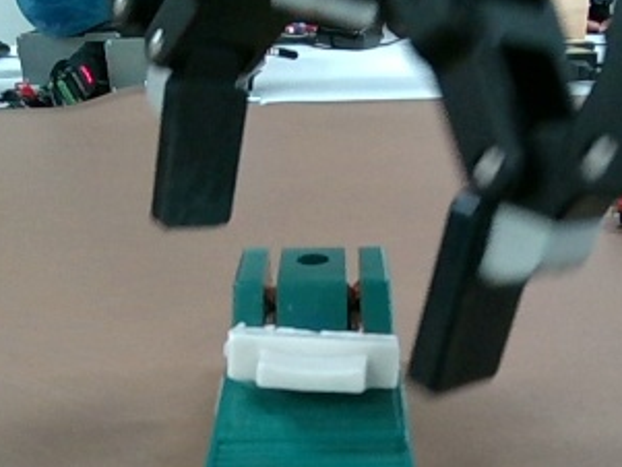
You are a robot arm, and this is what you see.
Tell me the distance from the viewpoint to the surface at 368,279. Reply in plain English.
Relative to the camera, the surface at 368,279 sits at a depth of 21cm.
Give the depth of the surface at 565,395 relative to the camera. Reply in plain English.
From where the picture was taken, the surface at 565,395 is about 24cm away.
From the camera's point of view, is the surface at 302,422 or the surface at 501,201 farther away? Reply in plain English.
Between the surface at 501,201 and the surface at 302,422, the object deeper in the scene is the surface at 302,422.
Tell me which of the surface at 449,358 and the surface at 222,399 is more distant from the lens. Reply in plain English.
Of the surface at 449,358 and the surface at 222,399, the more remote from the camera is the surface at 222,399.
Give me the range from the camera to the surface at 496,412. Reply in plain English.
Looking through the camera, the surface at 496,412 is about 23cm away.
